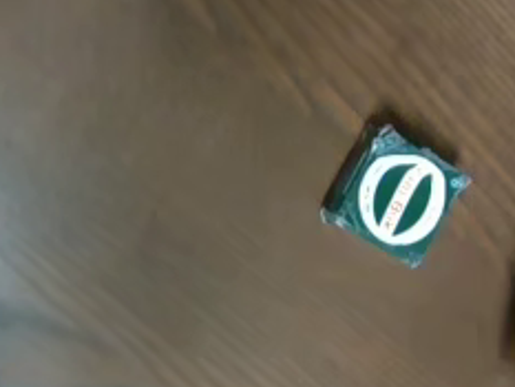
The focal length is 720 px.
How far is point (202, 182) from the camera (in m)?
0.420
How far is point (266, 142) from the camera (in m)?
0.425
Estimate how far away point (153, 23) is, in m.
0.406
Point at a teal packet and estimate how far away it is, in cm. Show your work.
Location: (394, 191)
Endpoints: (345, 166), (440, 223)
Apparent size = √((440 - 345)² + (223 - 166)²) = 111 px
Physical size ≈ 6.5 cm
Depth = focal length × physical size / apparent size = 720 × 6.5 / 111 = 42.2 cm
